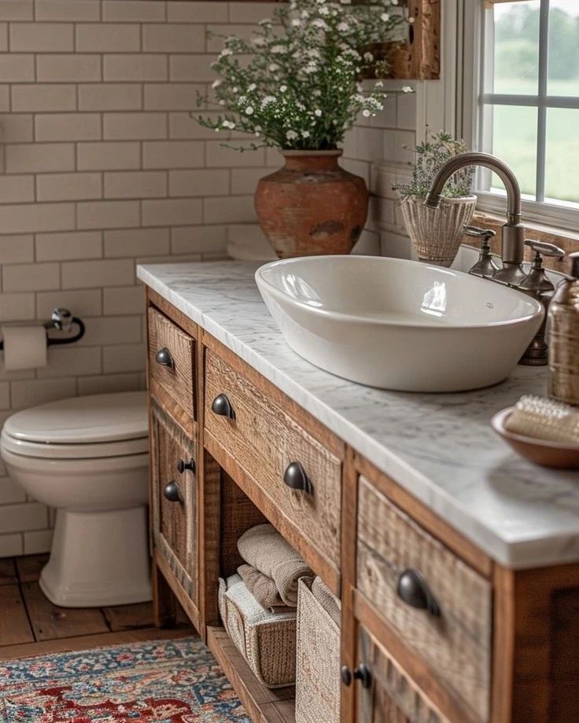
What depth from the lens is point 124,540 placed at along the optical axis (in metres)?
3.17

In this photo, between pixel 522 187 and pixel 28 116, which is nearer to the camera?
pixel 522 187

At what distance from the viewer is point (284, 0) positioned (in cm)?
341

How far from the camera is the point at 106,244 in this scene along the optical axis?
3426mm

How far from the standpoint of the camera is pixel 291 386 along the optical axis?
1.68 metres

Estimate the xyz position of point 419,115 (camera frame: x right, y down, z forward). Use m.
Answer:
(0.33, -0.63, 2.72)

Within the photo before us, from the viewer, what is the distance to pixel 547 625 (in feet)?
3.74

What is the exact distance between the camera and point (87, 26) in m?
3.26

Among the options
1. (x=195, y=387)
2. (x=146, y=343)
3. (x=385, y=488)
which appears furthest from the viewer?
(x=146, y=343)

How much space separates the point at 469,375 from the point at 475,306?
357mm

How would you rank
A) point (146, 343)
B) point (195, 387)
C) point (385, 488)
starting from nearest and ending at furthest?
point (385, 488), point (195, 387), point (146, 343)

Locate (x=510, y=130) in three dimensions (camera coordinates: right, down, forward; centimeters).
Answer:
(51, -54, 247)

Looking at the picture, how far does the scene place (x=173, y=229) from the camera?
137 inches

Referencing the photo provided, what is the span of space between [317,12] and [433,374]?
4.91 ft

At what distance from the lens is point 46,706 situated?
2.57 metres

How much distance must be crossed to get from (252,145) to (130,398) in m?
0.95

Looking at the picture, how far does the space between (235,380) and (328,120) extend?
939 millimetres

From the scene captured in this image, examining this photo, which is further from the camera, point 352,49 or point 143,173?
point 143,173

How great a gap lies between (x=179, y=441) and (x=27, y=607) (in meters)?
0.92

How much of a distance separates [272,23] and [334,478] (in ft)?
6.16

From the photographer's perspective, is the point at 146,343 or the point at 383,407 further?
the point at 146,343

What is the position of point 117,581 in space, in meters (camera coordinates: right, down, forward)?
(-0.51, 0.66, 3.17)

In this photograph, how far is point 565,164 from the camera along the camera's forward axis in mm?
2256
